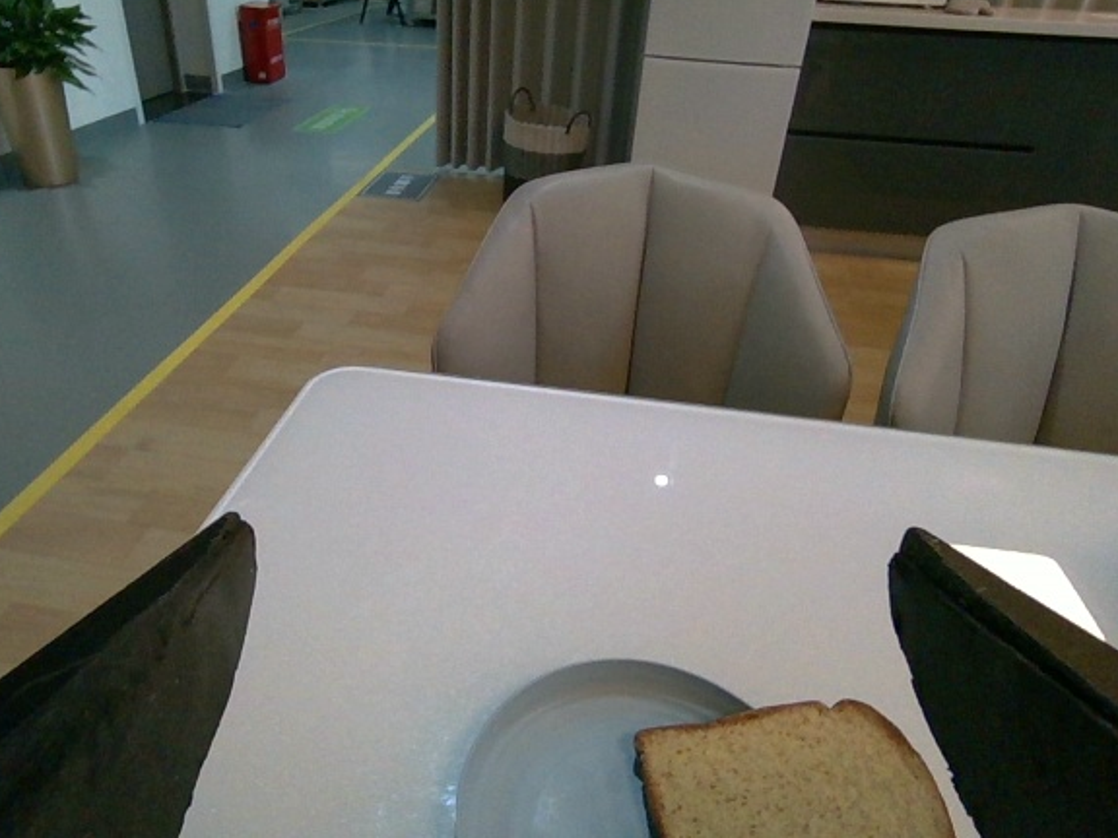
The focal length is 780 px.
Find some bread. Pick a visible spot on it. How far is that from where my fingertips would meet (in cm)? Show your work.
Where the fingertips would meet: at (565, 545), depth ≈ 10.2 cm
Bread: at (790, 782), depth ≈ 39.2 cm
Ahead = object depth - fingertip depth = 39.2 - 10.2 = 29.0 cm
Right of the fingertips ≈ 14.1 cm
Down from the fingertips ≈ 18.3 cm
Straight-line distance = √(ahead² + right² + down²) = √(29.0² + 14.1² + 18.3²) = 37.1 cm
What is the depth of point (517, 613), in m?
0.56
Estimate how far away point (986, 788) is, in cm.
8.2
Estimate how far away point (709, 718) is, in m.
0.46
